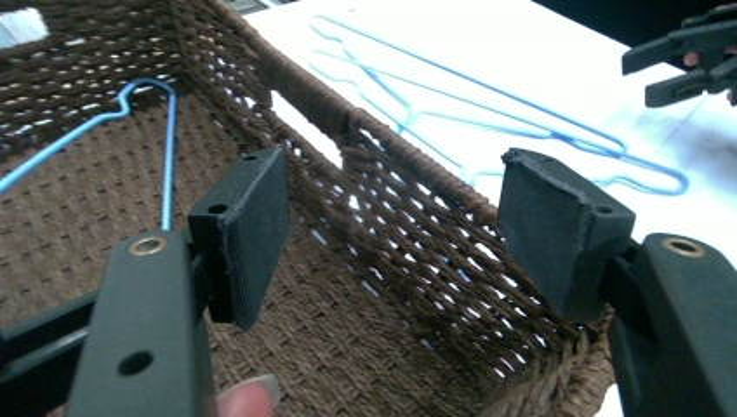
Camera-to-spot at x=381, y=297 range?
A) 1761 millimeters B) 916 millimeters C) 248 millimeters D) 476 millimeters
=> C
Give me the depth of the basket wall located at x=409, y=216.
A) 195 millimeters B) 90 millimeters
=> A
Which of the two, the spot at x=126, y=82 or the spot at x=339, y=324, is further from the camera?
A) the spot at x=126, y=82 B) the spot at x=339, y=324
=> A
Which has more distance from the camera: the spot at x=558, y=374 or the spot at x=327, y=105?
A) the spot at x=558, y=374 B) the spot at x=327, y=105
=> B
Depth to the spot at x=146, y=277, please.
A) 63 millimeters B) 100 millimeters C) 40 millimeters
=> A
Is it more than 480 millimeters from the camera to the spot at x=416, y=358?
A) Yes B) No
=> B
